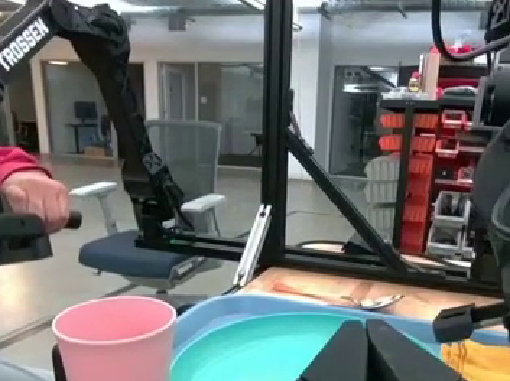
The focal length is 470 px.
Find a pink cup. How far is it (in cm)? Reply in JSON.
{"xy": [116, 329], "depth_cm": 35.8}
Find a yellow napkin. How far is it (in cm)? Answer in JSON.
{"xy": [504, 370], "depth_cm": 47.3}
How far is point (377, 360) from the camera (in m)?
0.09
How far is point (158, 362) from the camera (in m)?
0.33
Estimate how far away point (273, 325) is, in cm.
50.0
